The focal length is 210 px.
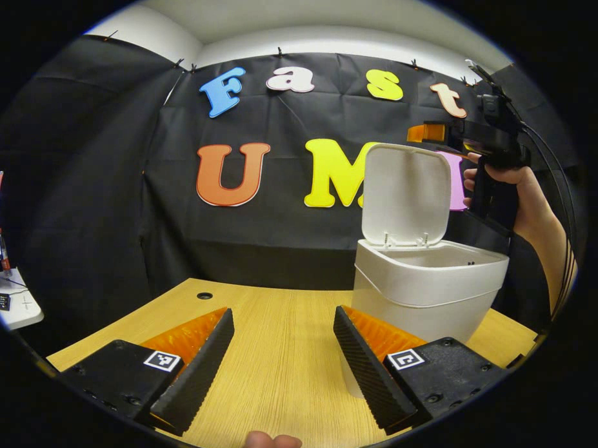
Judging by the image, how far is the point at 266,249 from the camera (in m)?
0.724

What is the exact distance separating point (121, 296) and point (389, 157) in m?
0.986

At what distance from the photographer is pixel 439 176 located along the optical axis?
310 millimetres

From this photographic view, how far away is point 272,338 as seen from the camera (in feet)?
1.224

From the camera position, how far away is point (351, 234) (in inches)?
28.62

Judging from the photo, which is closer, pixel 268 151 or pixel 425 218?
pixel 425 218

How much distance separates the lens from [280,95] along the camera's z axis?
0.714 metres

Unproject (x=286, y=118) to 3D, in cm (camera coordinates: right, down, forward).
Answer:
(-4.5, -47.6, 72.4)

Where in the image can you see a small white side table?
(14, 305)

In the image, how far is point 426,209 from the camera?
1.079 ft

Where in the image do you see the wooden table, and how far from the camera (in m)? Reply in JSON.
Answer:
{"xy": [277, 350], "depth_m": 0.327}

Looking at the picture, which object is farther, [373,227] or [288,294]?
[288,294]

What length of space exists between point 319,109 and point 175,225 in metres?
0.781

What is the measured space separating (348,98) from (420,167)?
24.88 inches

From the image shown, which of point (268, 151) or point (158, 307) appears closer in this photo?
point (158, 307)

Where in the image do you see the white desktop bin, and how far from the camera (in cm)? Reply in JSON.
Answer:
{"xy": [431, 292], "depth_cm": 16.6}

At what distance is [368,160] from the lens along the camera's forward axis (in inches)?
12.03

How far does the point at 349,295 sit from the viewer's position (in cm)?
63.9

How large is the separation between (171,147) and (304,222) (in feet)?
2.145

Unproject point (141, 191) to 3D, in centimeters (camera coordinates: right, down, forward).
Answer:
(-65.2, -15.7, 66.7)
